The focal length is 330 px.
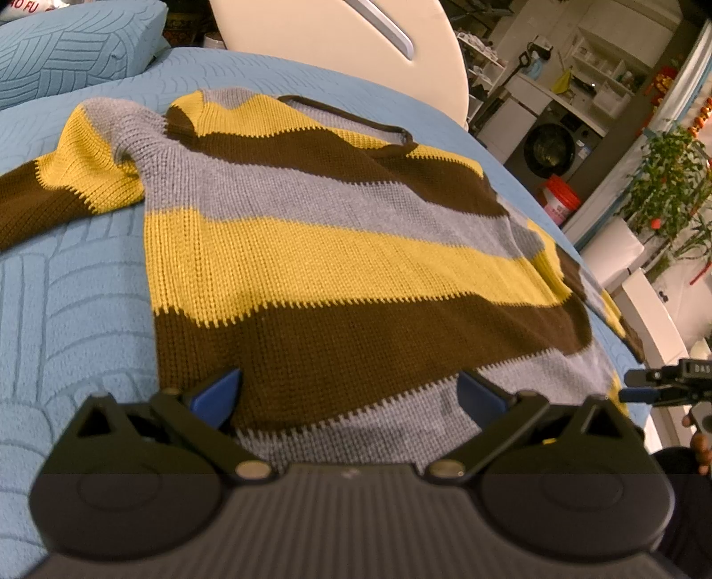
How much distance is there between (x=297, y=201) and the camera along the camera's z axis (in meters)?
0.23

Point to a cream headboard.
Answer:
[356,49]

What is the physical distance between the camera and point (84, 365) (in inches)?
4.56

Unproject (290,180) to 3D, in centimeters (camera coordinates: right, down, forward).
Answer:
(-4.9, -9.8, 24.5)

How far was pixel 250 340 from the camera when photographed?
15.5 cm

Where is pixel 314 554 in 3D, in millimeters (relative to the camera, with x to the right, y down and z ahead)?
(-6, 40, 43)

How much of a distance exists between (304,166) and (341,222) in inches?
2.83

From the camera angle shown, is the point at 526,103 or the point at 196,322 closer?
the point at 196,322

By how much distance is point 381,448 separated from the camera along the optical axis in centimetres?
15.2

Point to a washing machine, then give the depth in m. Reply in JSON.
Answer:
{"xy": [556, 147], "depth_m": 2.511}

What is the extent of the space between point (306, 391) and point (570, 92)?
3.98 meters

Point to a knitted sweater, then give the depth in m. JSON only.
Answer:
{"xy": [338, 250], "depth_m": 0.224}

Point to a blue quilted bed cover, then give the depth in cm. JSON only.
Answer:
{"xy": [67, 312], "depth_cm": 12.3}

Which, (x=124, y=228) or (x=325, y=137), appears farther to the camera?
(x=325, y=137)

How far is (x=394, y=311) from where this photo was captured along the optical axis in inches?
8.30

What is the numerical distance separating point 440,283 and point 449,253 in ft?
0.16

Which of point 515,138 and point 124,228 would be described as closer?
point 124,228

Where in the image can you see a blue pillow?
(76, 49)

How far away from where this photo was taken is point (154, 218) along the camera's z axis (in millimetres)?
165

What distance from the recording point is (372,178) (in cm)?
29.4

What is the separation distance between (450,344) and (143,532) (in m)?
0.20

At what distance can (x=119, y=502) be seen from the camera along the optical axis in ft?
0.15
